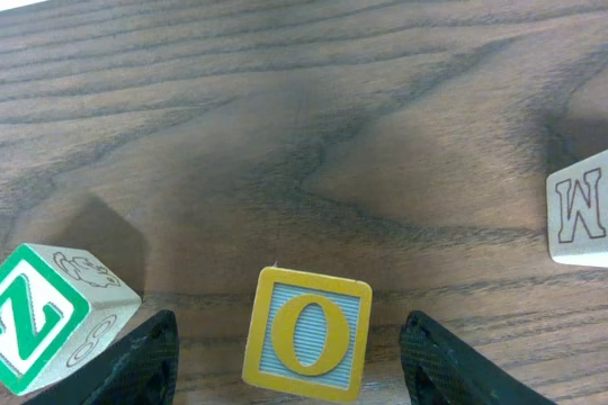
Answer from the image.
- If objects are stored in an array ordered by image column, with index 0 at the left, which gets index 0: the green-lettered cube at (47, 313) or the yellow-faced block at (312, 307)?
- the green-lettered cube
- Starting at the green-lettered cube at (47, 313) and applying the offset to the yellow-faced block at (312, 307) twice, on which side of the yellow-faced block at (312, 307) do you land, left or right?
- right
